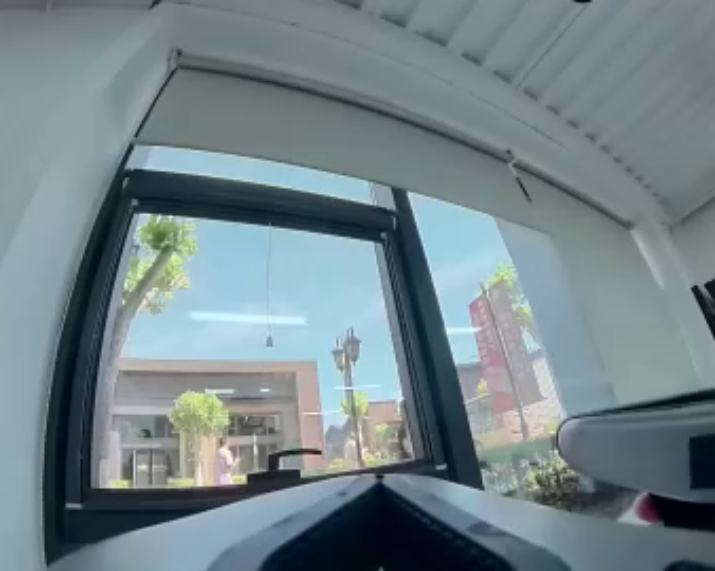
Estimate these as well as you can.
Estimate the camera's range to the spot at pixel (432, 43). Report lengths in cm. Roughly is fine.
137 cm
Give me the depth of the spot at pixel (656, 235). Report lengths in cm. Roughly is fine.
225 cm
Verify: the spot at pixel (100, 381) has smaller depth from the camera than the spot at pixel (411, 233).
yes
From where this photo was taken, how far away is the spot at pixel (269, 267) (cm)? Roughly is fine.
93 cm
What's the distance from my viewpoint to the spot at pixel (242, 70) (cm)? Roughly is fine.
120 cm
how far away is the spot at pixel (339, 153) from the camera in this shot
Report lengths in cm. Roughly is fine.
114 cm
